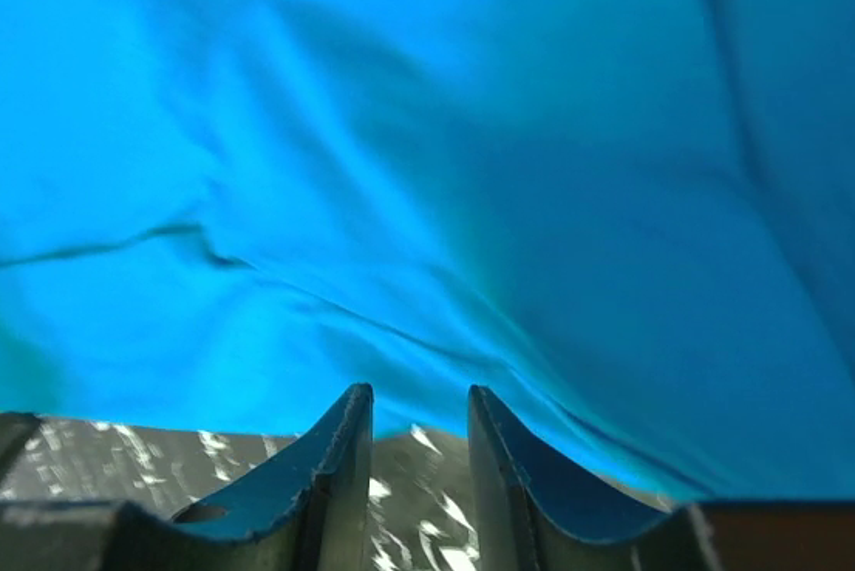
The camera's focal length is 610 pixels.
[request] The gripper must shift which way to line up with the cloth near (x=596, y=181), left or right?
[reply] right
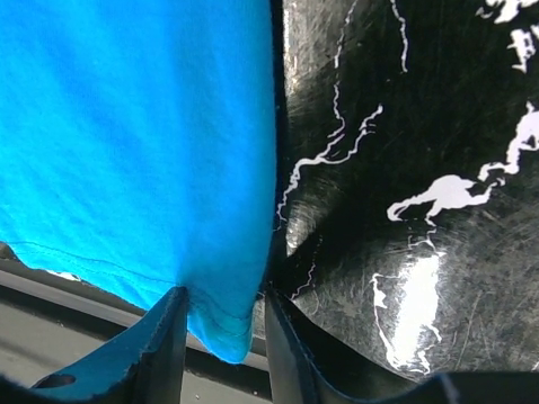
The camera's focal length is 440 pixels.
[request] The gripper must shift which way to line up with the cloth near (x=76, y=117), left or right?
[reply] left
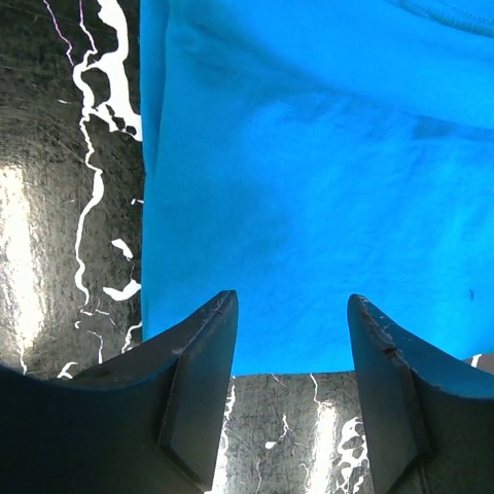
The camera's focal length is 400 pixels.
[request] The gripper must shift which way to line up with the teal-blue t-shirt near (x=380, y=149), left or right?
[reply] right
